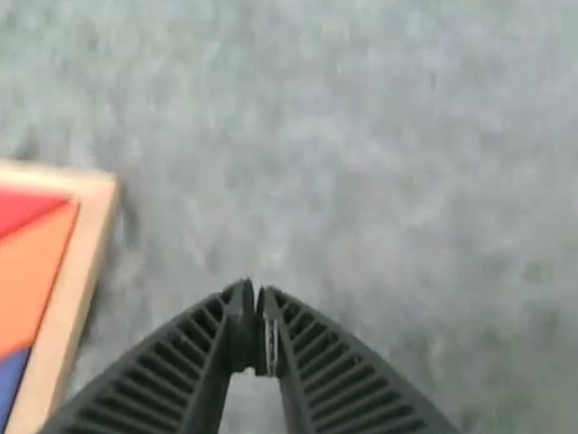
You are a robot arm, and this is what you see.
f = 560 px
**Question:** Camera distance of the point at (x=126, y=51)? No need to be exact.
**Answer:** 25 centimeters.

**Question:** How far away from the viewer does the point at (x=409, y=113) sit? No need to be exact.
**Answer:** 24 centimeters.

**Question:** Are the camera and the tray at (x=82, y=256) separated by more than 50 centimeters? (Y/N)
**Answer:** N.

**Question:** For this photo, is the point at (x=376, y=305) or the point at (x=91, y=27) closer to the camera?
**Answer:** The point at (x=376, y=305).

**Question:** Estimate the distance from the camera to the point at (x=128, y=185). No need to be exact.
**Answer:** 21 centimeters.

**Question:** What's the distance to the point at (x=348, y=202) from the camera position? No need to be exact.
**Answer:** 22 centimeters.

